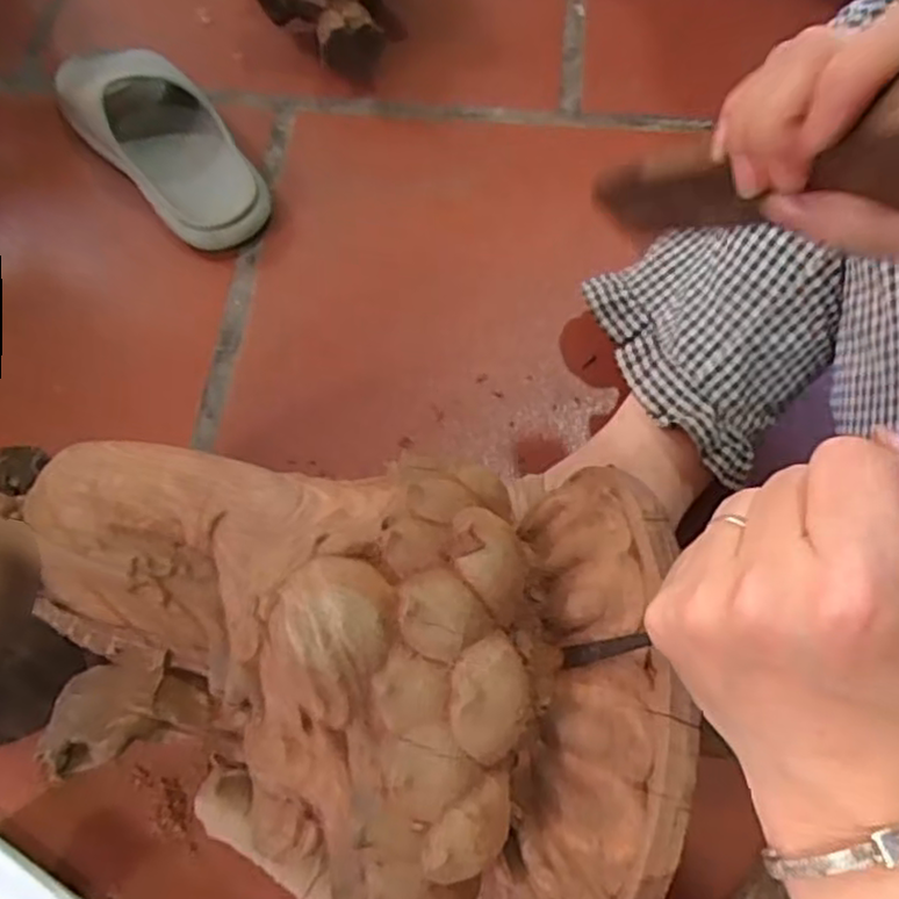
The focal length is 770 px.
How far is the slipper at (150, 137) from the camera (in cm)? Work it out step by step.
Edges: (77, 56), (253, 238)
Real size parallel to the image plane ≈ 20.9 cm
Size in the image = √((253 - 77)² + (238 - 56)²) = 253 px
Depth = focal length × real size / size in the image = 770 × 20.9 / 253 = 63.6 cm
